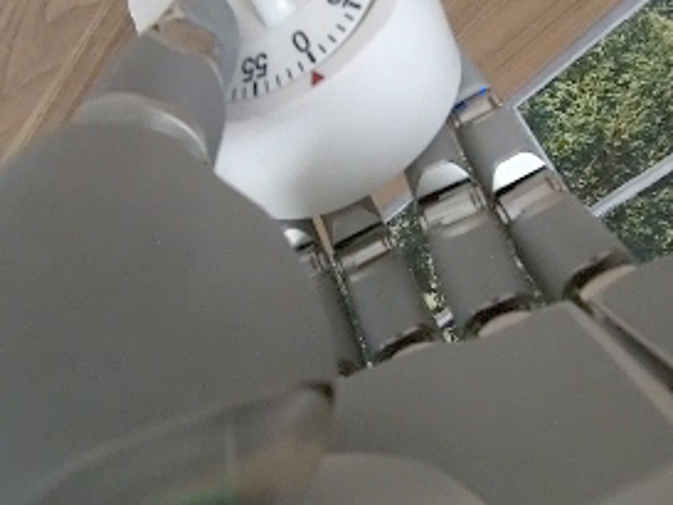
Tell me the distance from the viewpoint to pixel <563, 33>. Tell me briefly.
The camera is separated from pixel <563, 33> by 0.495 m.

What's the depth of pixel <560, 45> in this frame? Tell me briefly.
Measured from the camera, pixel <560, 45> is 0.506 m away.

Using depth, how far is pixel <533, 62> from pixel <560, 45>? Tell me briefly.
The distance of pixel <533, 62> from pixel <560, 45> is about 0.028 m.

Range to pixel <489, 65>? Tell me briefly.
Pixel <489, 65> lies at roughly 0.505 m from the camera.

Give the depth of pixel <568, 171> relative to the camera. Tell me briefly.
The camera is separated from pixel <568, 171> by 0.490 m.

